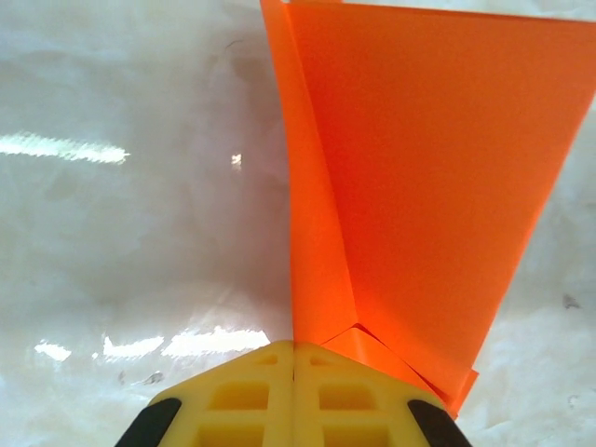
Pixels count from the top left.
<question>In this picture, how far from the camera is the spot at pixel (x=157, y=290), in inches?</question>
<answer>Measured from the camera, the spot at pixel (x=157, y=290) is 4.4 in away.</answer>
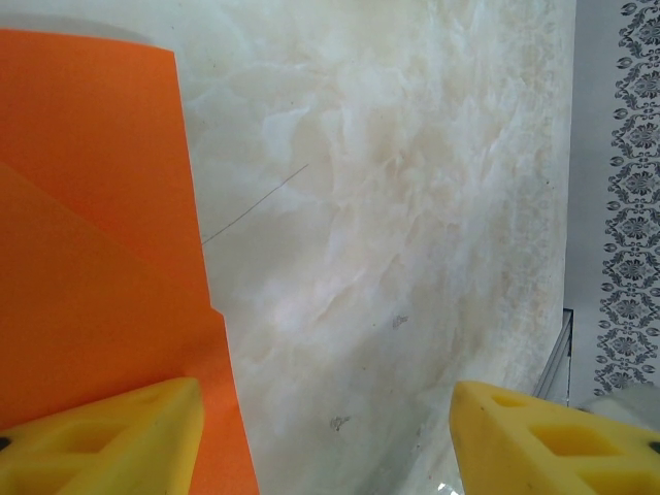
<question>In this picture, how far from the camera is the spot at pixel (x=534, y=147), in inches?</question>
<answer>Measured from the camera, the spot at pixel (x=534, y=147) is 13.9 in away.</answer>
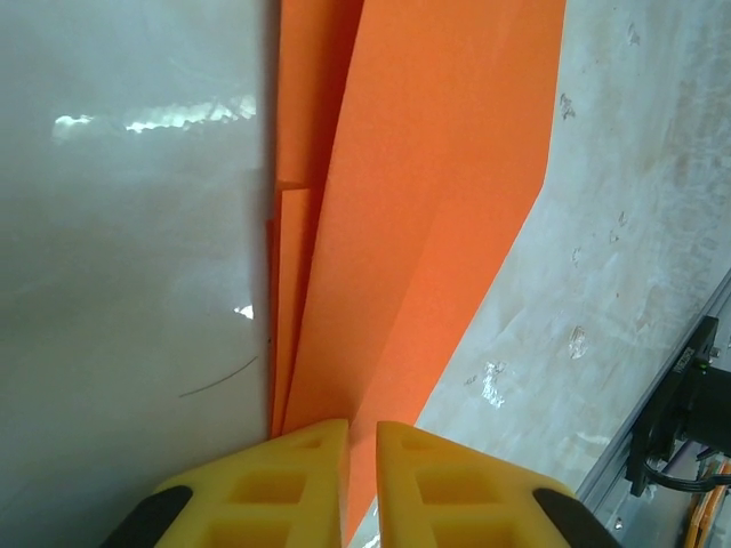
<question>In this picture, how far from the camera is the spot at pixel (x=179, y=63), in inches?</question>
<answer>Measured from the camera, the spot at pixel (x=179, y=63) is 2.2 in away.</answer>
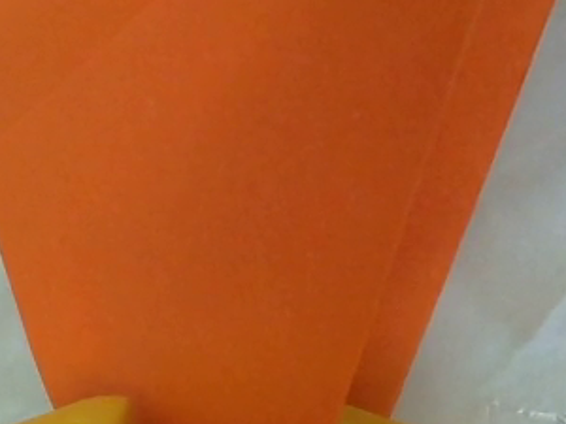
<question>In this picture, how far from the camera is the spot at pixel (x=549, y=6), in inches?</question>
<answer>Measured from the camera, the spot at pixel (x=549, y=6) is 4.1 in away.</answer>
